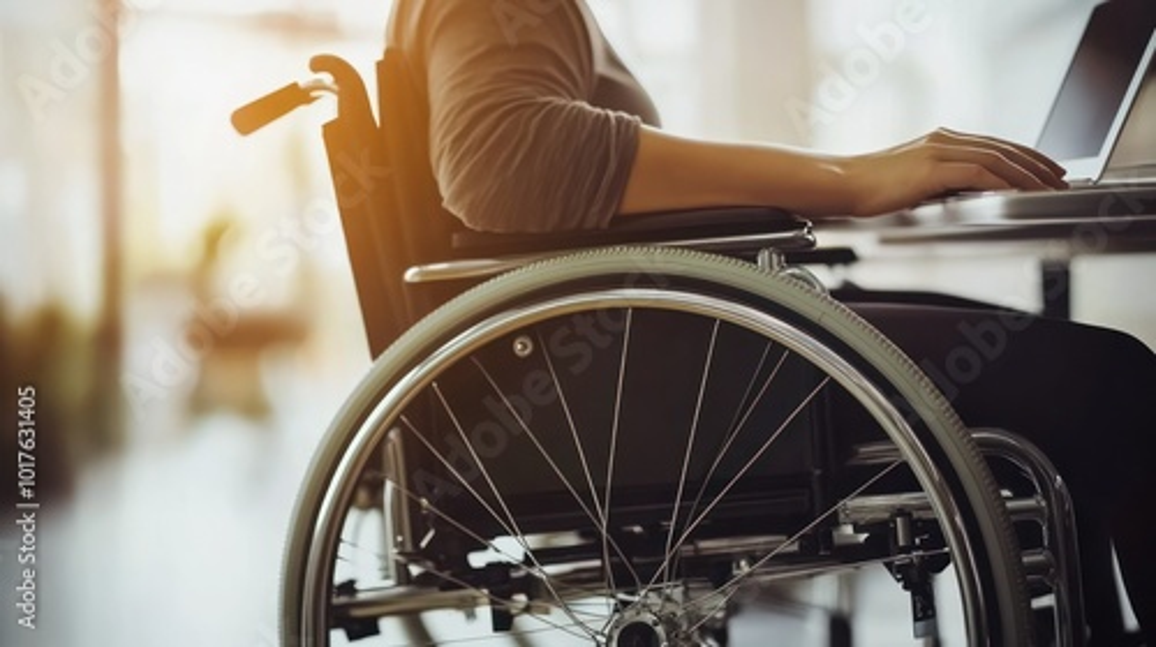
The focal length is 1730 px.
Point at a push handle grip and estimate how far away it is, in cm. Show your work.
Location: (271, 107)
Endpoints: (234, 125), (308, 91)
Size in pixels = √((308 − 234)² + (125 − 91)²) = 81 px
Actual size ≈ 7.3 cm
Distance from the camera = focal length × actual size ÷ size in pixels = 1730 × 7.3 ÷ 81 = 155.9 cm
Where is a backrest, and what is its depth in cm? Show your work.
Location: (384, 195)
Endpoints: (387, 49), (401, 333)
Size in pixels = √((401 − 387)² + (333 − 49)²) = 284 px
Actual size ≈ 24.3 cm
Distance from the camera = focal length × actual size ÷ size in pixels = 1730 × 24.3 ÷ 284 = 148.0 cm
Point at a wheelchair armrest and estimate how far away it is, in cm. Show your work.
Location: (655, 232)
Endpoints: (451, 246), (808, 227)
Size in pixels = √((808 − 451)² + (246 − 227)²) = 358 px
Actual size ≈ 29.3 cm
Distance from the camera = focal length × actual size ÷ size in pixels = 1730 × 29.3 ÷ 358 = 141.6 cm
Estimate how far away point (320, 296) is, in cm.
164.1
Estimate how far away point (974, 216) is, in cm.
155.4
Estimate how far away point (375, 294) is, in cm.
150.6
